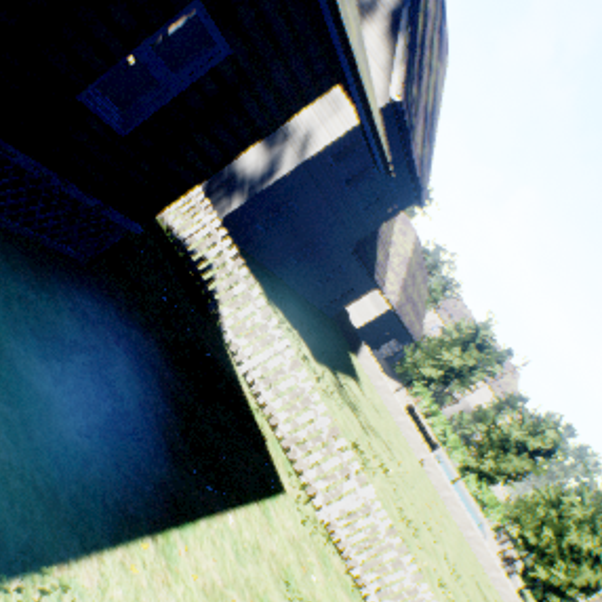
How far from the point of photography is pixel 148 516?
745 cm

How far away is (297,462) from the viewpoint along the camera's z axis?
14277 millimetres

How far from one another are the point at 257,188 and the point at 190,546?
16185mm

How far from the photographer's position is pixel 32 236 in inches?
348

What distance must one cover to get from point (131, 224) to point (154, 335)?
232 cm

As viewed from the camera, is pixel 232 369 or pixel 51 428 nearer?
pixel 51 428

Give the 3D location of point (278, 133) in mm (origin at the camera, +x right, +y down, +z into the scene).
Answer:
(-875, -5426, 22893)

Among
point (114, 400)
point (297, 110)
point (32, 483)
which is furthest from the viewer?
point (297, 110)

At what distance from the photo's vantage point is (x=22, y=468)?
5802mm

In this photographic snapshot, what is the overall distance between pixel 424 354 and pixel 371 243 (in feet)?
34.2

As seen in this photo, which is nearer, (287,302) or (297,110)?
(297,110)

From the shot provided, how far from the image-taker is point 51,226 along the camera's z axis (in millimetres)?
8946

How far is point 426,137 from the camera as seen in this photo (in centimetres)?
2932

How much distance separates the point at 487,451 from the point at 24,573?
39.1 m

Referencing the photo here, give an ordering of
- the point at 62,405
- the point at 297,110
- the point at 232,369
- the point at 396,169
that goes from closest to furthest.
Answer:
the point at 62,405
the point at 297,110
the point at 232,369
the point at 396,169

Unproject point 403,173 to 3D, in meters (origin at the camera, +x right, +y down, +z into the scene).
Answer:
(3.79, -4.88, 28.00)

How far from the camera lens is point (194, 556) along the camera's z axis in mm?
7932

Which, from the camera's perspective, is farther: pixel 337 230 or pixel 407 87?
pixel 337 230

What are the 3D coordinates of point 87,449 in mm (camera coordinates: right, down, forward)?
(-2366, 1646, 7063)

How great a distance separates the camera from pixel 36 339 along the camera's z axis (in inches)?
293

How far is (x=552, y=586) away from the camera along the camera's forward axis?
39.4 m

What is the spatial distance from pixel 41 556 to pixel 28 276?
396cm

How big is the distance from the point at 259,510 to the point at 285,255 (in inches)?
739
